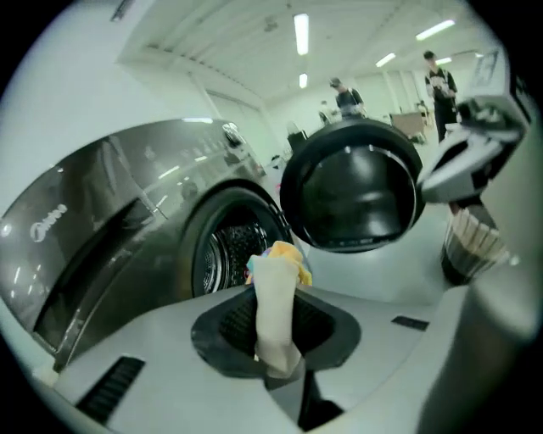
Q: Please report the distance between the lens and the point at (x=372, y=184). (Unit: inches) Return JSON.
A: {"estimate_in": 10.2}
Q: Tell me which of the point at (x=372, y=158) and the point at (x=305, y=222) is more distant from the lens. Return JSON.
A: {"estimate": "point at (x=305, y=222)"}
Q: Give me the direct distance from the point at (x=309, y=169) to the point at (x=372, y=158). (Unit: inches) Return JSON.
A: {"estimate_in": 6.3}
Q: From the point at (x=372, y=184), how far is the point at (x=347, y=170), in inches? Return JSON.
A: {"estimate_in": 2.8}
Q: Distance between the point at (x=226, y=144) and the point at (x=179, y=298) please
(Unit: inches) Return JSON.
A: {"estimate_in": 12.1}
